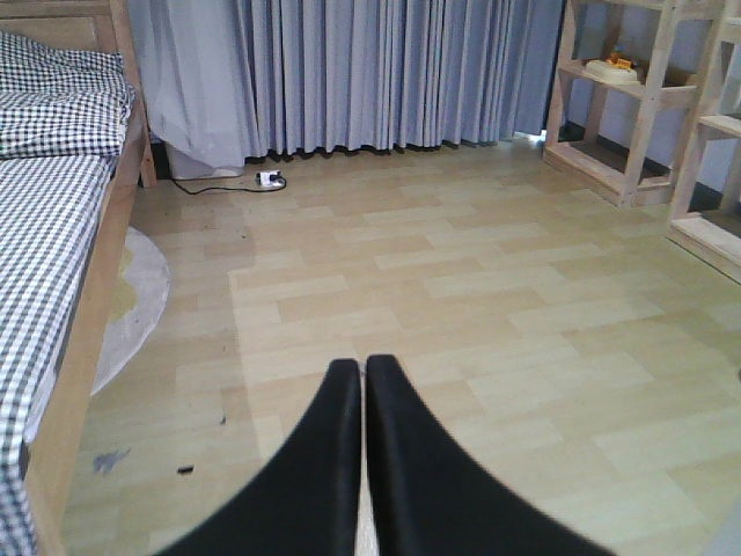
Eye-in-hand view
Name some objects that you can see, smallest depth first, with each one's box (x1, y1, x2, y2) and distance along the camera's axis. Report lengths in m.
checkered pillow: [0, 92, 125, 159]; 1.550 m
checkered bed sheet: [0, 31, 134, 556]; 1.615 m
round white rug: [91, 227, 170, 394]; 1.811 m
wooden shelf: [668, 213, 741, 284]; 2.036 m
checkered pillow: [0, 58, 133, 104]; 2.126 m
wooden shelf: [559, 60, 697, 109]; 2.291 m
wooden bed: [0, 0, 156, 555]; 2.300 m
checkered pillow: [0, 30, 123, 73]; 2.334 m
gray curtain: [130, 0, 562, 168]; 2.576 m
white power strip: [256, 170, 286, 191]; 2.690 m
wooden shelf: [544, 141, 672, 205]; 2.727 m

